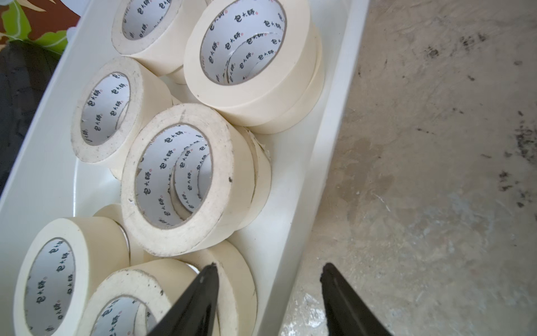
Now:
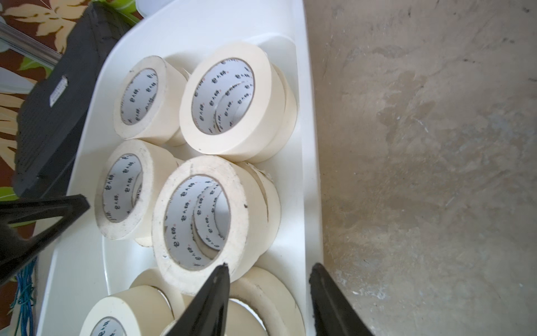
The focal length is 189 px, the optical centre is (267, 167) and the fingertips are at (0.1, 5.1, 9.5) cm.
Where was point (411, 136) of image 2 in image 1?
[373, 215]
